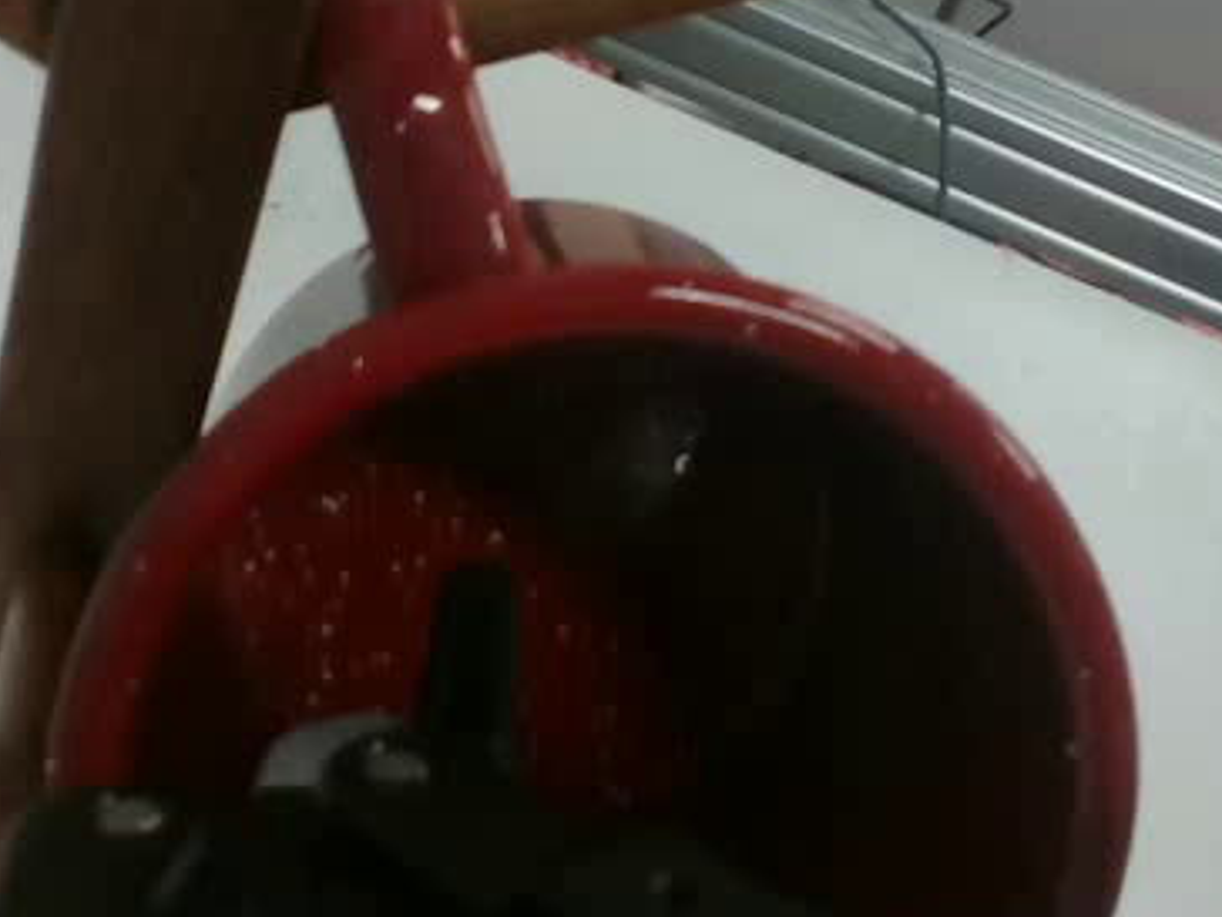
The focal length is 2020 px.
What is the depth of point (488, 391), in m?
0.258
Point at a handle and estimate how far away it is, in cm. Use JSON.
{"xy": [397, 65], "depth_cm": 19.0}
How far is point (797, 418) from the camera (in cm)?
25.2
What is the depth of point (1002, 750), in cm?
20.7
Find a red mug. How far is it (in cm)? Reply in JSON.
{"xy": [824, 633], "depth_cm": 25.8}
